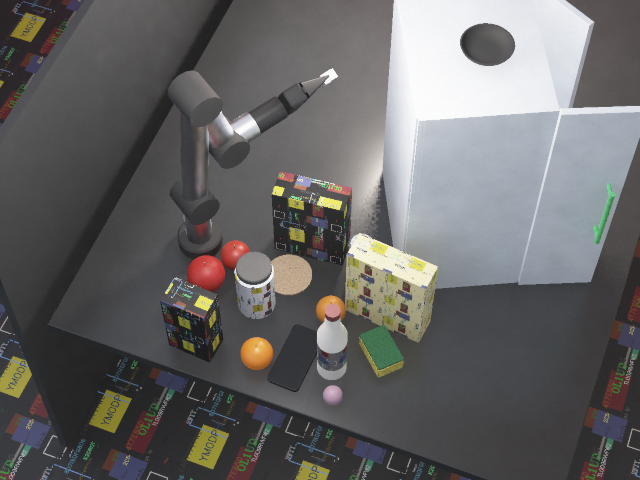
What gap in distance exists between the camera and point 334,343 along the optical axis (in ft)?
8.207

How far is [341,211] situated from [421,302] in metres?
0.247

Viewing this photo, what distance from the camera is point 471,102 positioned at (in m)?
2.274

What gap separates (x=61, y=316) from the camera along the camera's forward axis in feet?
8.874

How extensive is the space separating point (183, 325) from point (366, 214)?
0.522m

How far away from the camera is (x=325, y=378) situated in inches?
103.30

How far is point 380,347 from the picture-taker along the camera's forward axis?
2622 mm

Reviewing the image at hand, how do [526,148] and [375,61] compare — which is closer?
[526,148]

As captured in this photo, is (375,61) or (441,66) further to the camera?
(375,61)

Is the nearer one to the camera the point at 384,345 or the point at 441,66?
the point at 441,66

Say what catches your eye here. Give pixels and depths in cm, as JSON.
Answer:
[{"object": "box", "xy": [389, 287], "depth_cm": 255.0}, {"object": "ball", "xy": [332, 395], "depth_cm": 256.3}]

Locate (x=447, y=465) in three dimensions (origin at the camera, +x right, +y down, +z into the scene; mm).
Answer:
(249, 440, 2525)

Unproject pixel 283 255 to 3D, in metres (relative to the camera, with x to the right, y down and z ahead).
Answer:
(-0.079, 0.033, 2.782)

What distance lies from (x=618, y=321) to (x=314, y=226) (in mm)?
1153

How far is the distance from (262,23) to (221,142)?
71.1 cm

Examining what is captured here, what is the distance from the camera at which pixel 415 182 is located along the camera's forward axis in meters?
2.407

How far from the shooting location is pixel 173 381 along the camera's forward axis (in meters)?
3.362

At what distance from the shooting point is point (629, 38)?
3.126 meters
